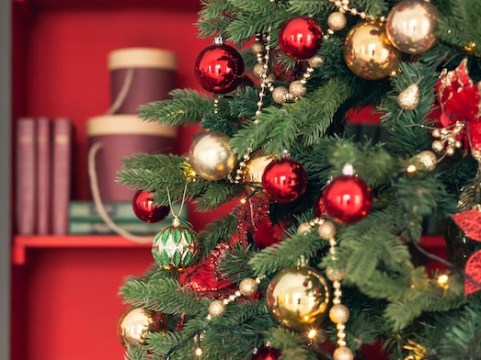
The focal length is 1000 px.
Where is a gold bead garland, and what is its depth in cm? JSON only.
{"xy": [240, 292], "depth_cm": 122.2}
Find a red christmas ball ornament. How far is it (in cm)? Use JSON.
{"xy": [219, 68], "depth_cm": 126.4}
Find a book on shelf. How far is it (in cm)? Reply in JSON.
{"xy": [111, 210], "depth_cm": 205.1}
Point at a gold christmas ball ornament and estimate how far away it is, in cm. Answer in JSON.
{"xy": [298, 298], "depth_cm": 108.4}
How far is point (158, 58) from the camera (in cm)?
207.9
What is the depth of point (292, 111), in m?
1.158
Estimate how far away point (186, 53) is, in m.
2.316
